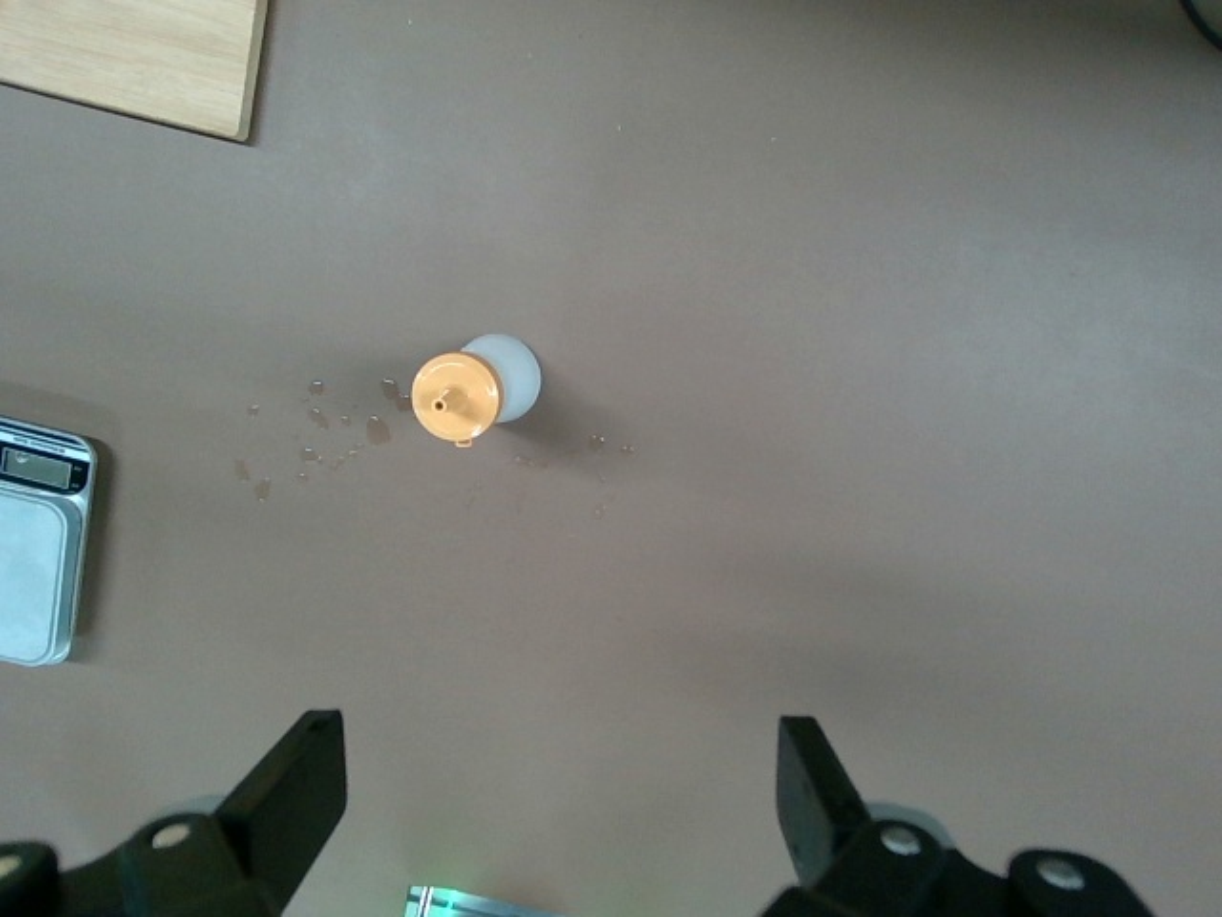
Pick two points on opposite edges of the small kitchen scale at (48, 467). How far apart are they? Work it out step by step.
Real size ≈ 19.5 cm
Opposite edges: (48, 430), (48, 663)
Apparent size = 663 − 430 = 233 px
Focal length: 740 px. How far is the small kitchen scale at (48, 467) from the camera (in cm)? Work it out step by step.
Distance from the camera = focal length × real size / apparent size = 740 × 19.5 / 233 = 61.9 cm
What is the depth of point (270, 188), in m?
0.575
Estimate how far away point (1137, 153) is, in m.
0.567
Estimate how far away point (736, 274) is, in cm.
58.6
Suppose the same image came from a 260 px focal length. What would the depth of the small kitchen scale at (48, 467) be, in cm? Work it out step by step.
Distance from the camera = focal length × real size / apparent size = 260 × 19.5 / 233 = 21.8 cm
